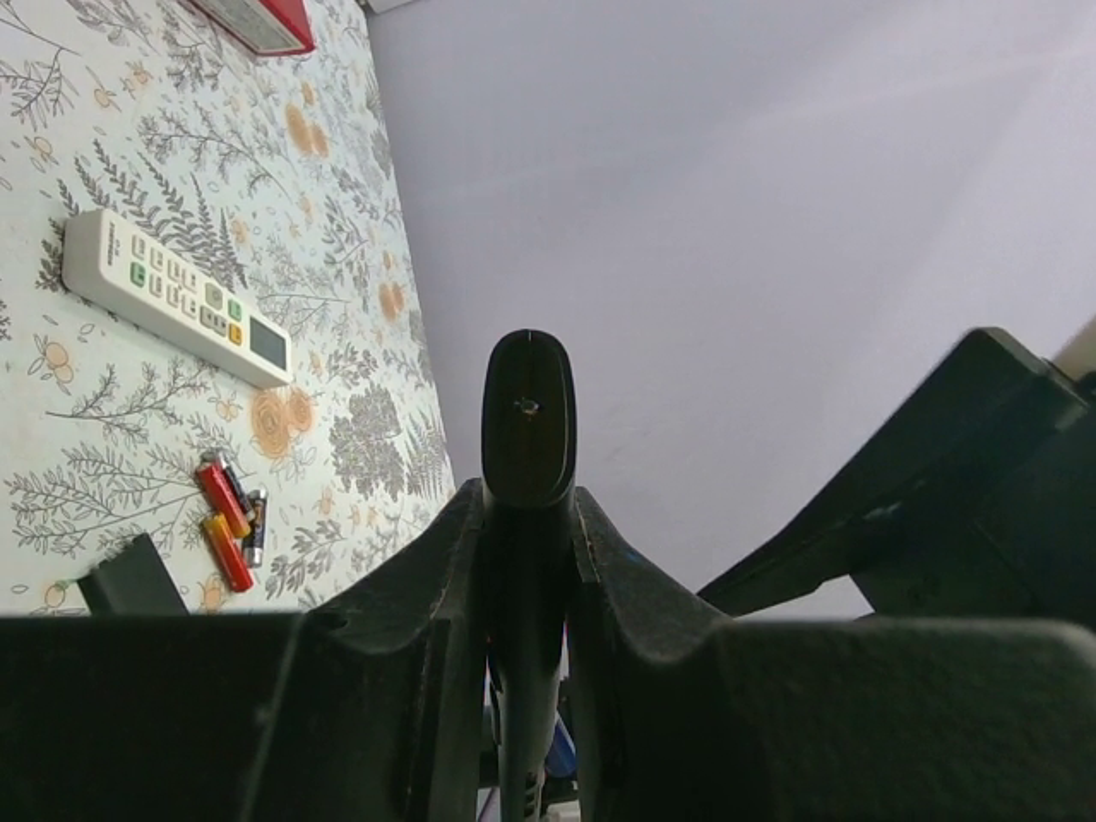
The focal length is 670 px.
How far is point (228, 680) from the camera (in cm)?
3.1
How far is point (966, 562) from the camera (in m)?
0.199
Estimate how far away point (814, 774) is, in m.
0.029
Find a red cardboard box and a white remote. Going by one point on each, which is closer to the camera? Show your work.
Red cardboard box: pixel (271, 26), depth ≈ 44.2 cm
White remote: pixel (115, 266), depth ≈ 27.9 cm
Comparison: 27.9 < 44.2
Closer: white remote
